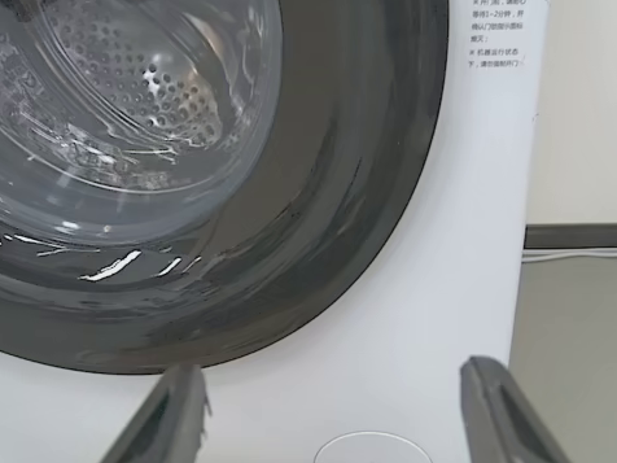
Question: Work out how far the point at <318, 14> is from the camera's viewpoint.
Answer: 0.365 m

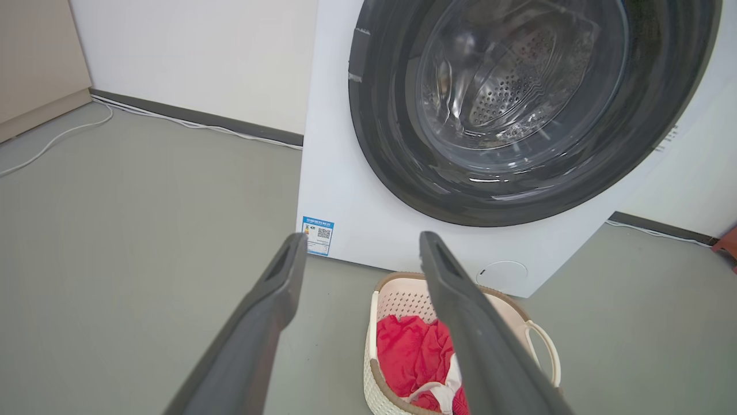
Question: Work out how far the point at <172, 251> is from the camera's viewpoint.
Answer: 0.643 m

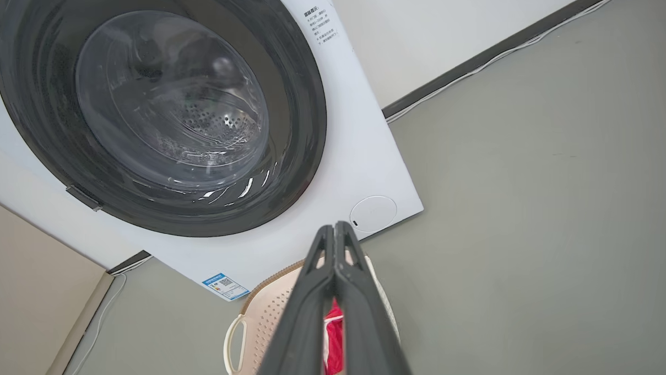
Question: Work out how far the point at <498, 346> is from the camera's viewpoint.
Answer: 0.420 m

